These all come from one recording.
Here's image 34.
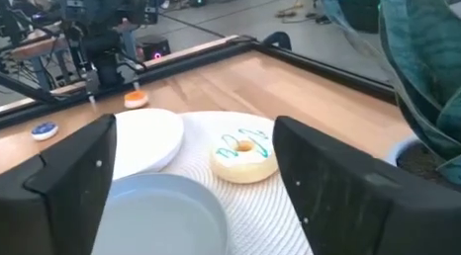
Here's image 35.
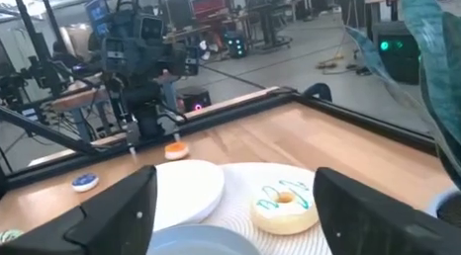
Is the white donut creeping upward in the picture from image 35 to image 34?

Yes

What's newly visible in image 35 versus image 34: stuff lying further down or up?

Up

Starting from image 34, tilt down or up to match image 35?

Up

